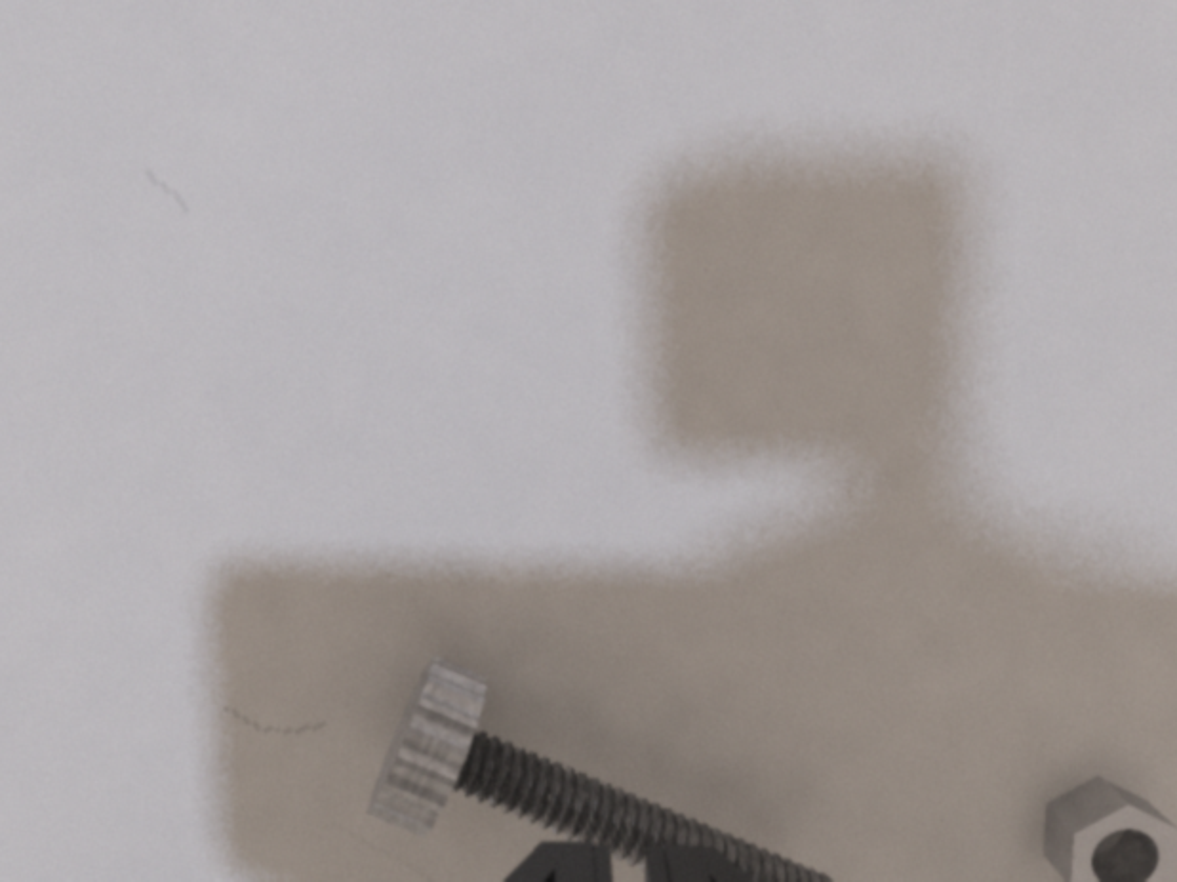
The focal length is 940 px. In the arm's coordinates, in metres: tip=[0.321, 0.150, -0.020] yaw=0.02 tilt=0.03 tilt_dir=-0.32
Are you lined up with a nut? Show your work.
Nut: at (1097, 818)
Going straight down, the gripper lands at: (596, 665)
Gap right in the picture ≈ 0.062 m
Gap up in the picture ≈ -0.016 m
Picture right, in the arm's axes = (cos(yaw), sin(yaw)) = (cos(0.02), sin(0.02)) = (1.000, 0.020)
Picture up, in the arm's axes = (-sin(yaw), cos(yaw)) = (-0.020, 1.000)
Move = gap right × picture right + gap up × picture up = 0.062 × (1.000, 0.020) + (-0.016) × (-0.020, 1.000) = (0.062, -0.015) m
Goal = tip + move = (0.321, 0.150) + (0.062, -0.015) = (0.383, 0.135) m
Distance to move = √(0.062² + (-0.015)²) = 0.064 m
Lined up (within 0.02 m)? 0.064 ≥ 0.02, so no
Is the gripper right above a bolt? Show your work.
Bolt: at (530, 785)
Going straight down, the gripper lands at: (596, 665)
Gap right in the picture ≈ -0.008 m
Gap up in the picture ≈ -0.009 m
Picture right, in the arm's axes = (cos(yaw), sin(yaw)) = (cos(0.02), sin(0.02)) = (1.000, 0.020)
Picture up, in the arm's axes = (-sin(yaw), cos(yaw)) = (-0.020, 1.000)
Move = gap right × picture right + gap up × picture up = -0.008 × (1.000, 0.020) + (-0.009) × (-0.020, 1.000) = (-0.008, -0.009) m
Goal = tip + move = (0.321, 0.150) + (-0.008, -0.009) = (0.313, 0.141) m
Distance to move = √((-0.008)² + (-0.009)²) = 0.012 m
Lined up (within 0.02 m)? 0.012 < 0.02, so yes
